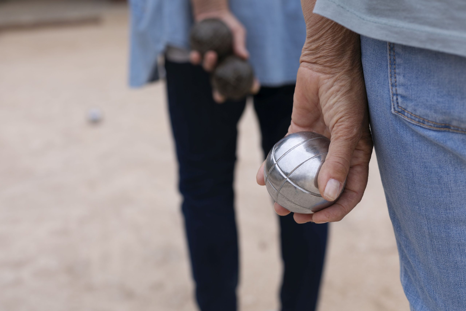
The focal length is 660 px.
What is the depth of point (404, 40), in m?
0.51
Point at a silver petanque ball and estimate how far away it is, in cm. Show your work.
Pixel: (297, 172)
Opposite edges: (293, 211), (300, 132)
Size in the image = √((300 − 293)² + (211 − 132)²) = 79 px
Physical size ≈ 7.3 cm
Depth = focal length × physical size / size in the image = 660 × 7.3 / 79 = 61.0 cm
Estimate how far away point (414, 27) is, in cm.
50.8
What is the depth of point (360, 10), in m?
0.53
